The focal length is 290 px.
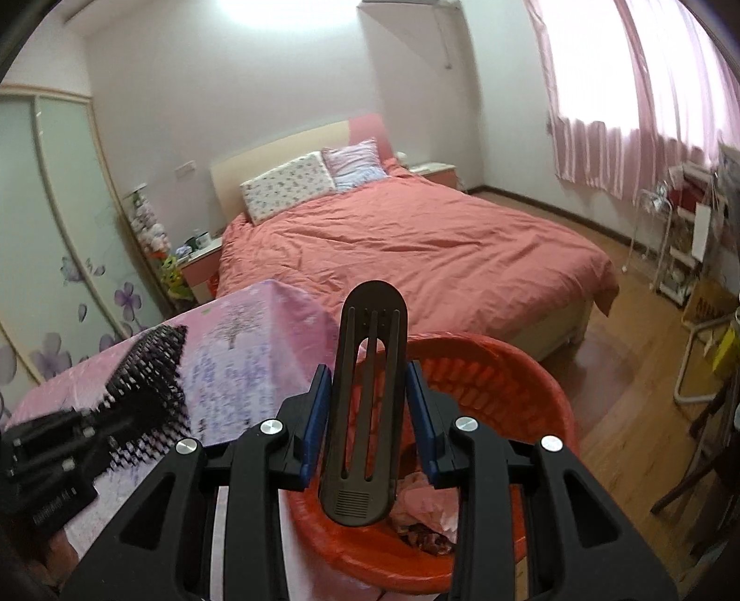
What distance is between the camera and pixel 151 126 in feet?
4.75

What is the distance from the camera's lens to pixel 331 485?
82 millimetres

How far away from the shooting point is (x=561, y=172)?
177.4cm

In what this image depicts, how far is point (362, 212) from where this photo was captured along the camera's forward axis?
1.56m

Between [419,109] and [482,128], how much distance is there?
0.72 metres

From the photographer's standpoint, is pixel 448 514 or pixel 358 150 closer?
pixel 448 514

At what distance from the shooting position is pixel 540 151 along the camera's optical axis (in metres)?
1.92

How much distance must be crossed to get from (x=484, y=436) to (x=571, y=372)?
119.4 centimetres

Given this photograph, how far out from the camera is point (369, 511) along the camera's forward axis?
75 mm

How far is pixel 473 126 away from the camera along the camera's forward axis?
2434 mm

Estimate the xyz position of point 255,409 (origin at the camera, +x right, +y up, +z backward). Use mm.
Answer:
(-123, -117, -276)

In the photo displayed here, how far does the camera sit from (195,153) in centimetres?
172.8

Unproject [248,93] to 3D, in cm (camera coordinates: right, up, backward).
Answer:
(-94.1, 160.9, -165.8)

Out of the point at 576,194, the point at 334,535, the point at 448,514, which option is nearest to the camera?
the point at 334,535

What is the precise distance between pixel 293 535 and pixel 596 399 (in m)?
1.13

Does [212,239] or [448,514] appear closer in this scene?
[448,514]

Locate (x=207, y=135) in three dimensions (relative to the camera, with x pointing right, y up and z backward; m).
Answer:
(-1.254, 1.281, -1.700)

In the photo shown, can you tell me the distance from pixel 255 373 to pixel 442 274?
2.164 feet

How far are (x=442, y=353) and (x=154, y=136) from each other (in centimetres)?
251.8

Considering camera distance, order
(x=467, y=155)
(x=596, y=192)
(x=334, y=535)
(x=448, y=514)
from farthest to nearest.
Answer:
(x=467, y=155) > (x=596, y=192) > (x=448, y=514) > (x=334, y=535)

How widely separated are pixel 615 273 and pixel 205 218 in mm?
2614

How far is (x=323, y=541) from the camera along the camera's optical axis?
0.524 feet
